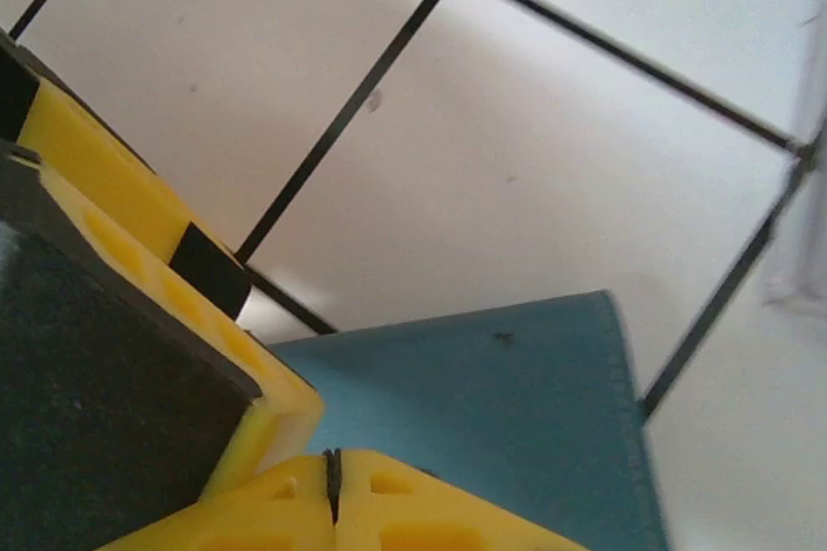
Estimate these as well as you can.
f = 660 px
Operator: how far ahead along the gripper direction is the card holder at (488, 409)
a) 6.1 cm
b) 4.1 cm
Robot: b) 4.1 cm
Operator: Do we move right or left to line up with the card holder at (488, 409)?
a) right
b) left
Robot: a) right
